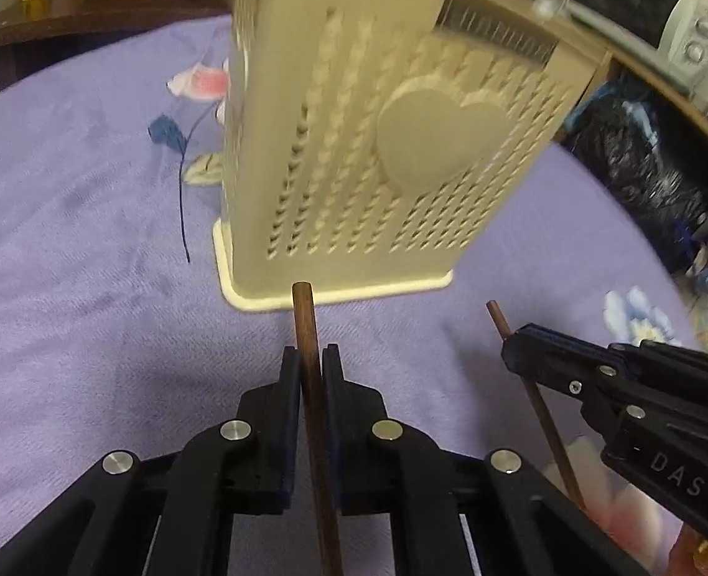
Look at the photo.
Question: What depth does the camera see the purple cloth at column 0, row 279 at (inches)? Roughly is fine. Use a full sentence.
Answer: The estimated depth of the purple cloth at column 0, row 279 from the camera is 5 in.

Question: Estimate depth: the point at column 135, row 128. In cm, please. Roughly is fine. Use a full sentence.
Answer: The estimated depth of the point at column 135, row 128 from the camera is 22 cm.

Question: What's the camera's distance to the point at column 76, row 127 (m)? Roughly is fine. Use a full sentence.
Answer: The point at column 76, row 127 has a depth from the camera of 0.21 m.

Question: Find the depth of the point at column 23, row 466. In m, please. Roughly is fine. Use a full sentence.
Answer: The point at column 23, row 466 lies at roughly 0.09 m from the camera.

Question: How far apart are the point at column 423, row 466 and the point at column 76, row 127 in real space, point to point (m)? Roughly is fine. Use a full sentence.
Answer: The vector from the point at column 423, row 466 to the point at column 76, row 127 has a length of 0.30 m.

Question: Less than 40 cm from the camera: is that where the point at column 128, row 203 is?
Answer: Yes.

